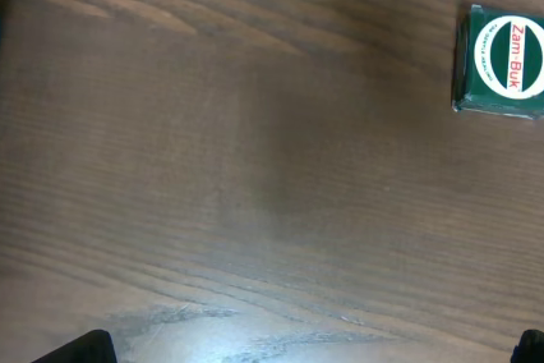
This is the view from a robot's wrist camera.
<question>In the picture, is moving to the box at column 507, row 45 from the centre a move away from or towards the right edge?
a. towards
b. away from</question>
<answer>a</answer>
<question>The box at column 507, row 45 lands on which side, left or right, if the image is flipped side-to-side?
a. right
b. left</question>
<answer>b</answer>
